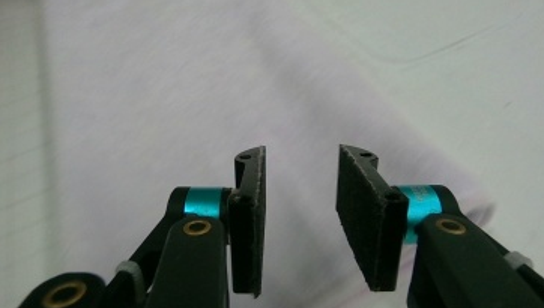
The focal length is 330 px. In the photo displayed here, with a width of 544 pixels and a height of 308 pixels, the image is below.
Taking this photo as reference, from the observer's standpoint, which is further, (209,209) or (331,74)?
(331,74)

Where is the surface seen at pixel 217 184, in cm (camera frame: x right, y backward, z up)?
(-3.0, -17.8, -1.6)

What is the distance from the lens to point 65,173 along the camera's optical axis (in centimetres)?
19.2

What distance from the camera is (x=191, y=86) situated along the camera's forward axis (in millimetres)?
230

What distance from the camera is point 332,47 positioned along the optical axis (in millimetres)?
237

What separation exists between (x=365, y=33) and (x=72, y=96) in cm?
21.9

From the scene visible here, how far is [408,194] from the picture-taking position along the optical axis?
8.0cm

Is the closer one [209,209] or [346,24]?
[209,209]

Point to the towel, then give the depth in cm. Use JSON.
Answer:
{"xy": [139, 95], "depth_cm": 22.9}

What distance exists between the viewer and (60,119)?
0.22 m

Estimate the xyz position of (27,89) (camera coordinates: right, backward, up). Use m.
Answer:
(-0.185, -0.245, 0.049)

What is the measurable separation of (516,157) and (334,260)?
11.0 centimetres

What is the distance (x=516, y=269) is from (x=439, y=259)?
1.6cm

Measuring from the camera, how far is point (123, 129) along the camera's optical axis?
20.9 centimetres

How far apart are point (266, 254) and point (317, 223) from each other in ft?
0.10

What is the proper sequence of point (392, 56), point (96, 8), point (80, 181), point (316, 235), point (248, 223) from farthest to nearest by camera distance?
point (96, 8), point (392, 56), point (80, 181), point (316, 235), point (248, 223)

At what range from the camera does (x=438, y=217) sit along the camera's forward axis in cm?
7.3

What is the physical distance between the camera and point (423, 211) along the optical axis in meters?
0.08
